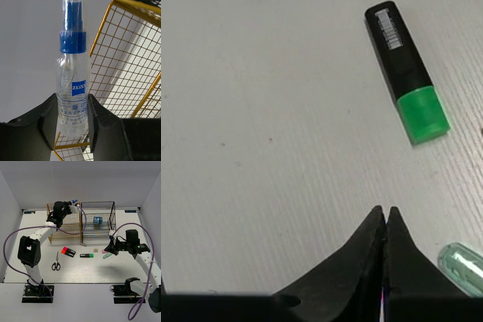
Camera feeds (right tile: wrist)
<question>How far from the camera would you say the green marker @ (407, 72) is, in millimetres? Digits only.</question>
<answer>308</answer>
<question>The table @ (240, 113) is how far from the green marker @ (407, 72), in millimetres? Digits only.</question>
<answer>125</answer>
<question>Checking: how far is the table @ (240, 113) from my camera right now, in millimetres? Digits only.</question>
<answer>349</answer>
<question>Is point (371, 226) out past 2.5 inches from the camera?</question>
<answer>yes</answer>
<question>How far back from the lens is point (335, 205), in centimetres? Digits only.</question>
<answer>31.7</answer>
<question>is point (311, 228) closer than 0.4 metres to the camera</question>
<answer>yes</answer>
